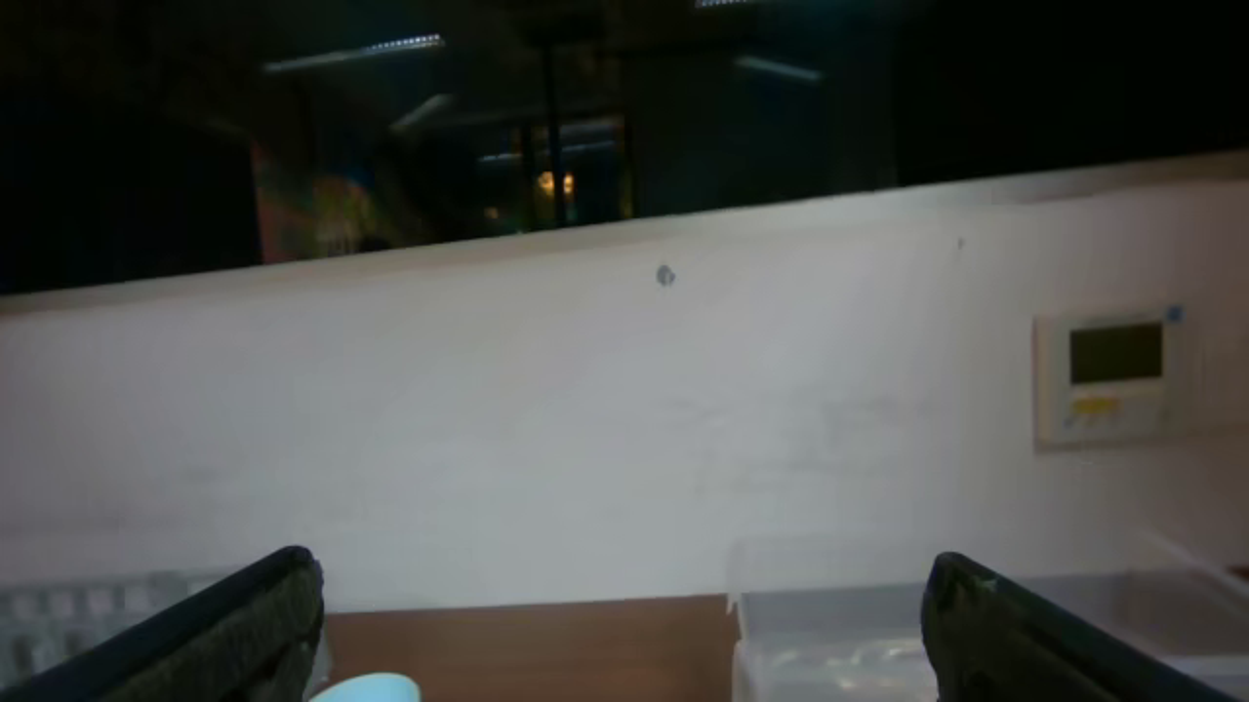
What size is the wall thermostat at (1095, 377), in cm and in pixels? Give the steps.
Actual size ~ 13.0 cm
Opposite edges: (1035, 384), (1186, 368)
Size in the image = sqrt((1186 - 1035)**2 + (384 - 368)**2) = 152 px
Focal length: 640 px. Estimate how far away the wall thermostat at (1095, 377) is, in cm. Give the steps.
Depth = focal length * actual size / size in the image = 640 * 13.0 / 152 = 54.7 cm
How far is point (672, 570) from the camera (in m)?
0.650
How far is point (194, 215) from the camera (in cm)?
82.3
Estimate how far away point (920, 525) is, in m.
0.617
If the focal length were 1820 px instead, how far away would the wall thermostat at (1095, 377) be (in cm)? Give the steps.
Depth = focal length * actual size / size in the image = 1820 * 13.0 / 152 = 155.7 cm
